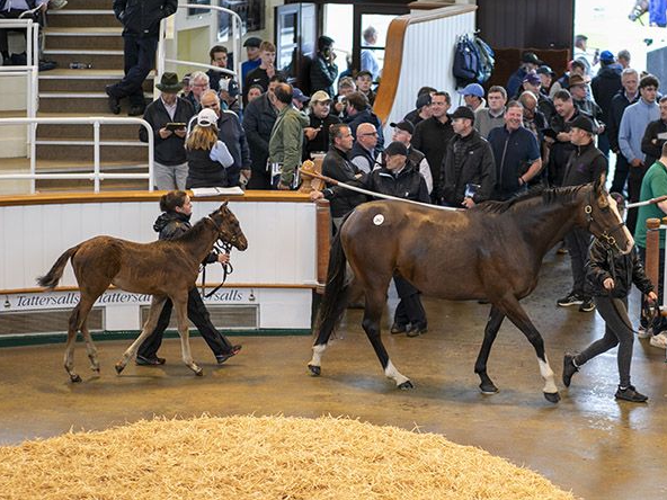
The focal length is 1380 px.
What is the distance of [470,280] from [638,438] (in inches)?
75.4

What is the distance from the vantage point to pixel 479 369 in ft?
34.2

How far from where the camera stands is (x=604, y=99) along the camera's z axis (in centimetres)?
1848

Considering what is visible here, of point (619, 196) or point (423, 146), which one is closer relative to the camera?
point (619, 196)

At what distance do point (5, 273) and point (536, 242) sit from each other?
4.46 meters

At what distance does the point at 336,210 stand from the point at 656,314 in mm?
3322

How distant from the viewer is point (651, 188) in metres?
11.8

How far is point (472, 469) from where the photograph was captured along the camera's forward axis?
8000 mm

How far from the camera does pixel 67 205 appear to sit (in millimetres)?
11695

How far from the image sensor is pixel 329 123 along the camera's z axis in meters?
14.1

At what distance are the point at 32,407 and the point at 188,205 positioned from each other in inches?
82.3

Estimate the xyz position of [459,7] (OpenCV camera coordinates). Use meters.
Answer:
(1.72, -3.32, 18.89)

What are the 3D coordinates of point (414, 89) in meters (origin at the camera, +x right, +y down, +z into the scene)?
(0.98, -1.96, 16.84)

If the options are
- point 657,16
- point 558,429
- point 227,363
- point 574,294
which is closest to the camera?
point 558,429

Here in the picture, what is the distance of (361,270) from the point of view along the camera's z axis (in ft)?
34.9

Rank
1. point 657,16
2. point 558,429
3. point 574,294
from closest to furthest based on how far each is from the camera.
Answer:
point 558,429 → point 574,294 → point 657,16

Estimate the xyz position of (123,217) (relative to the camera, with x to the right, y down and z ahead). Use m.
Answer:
(-1.79, -0.27, 11.80)

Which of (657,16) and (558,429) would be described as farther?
(657,16)

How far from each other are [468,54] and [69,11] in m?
5.23

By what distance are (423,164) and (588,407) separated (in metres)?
3.53

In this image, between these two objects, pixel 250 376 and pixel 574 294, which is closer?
pixel 250 376

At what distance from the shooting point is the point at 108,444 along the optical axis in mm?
8477

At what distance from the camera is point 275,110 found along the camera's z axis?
46.2 ft
